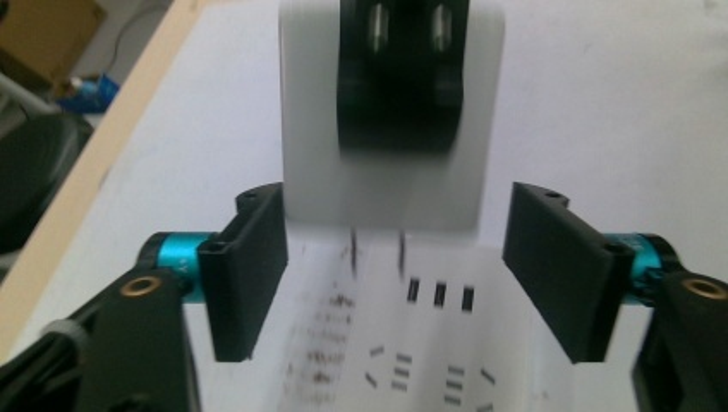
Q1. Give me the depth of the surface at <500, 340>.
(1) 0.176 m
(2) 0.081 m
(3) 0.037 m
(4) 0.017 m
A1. (1) 0.176 m

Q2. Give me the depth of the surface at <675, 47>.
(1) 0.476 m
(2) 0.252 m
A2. (2) 0.252 m

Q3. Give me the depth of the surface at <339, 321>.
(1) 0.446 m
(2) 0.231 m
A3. (2) 0.231 m

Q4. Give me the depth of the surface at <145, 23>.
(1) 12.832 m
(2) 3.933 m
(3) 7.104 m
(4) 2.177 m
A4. (4) 2.177 m

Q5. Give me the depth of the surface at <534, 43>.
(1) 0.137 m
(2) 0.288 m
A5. (2) 0.288 m

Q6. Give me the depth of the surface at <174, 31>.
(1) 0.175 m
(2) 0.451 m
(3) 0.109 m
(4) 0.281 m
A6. (2) 0.451 m

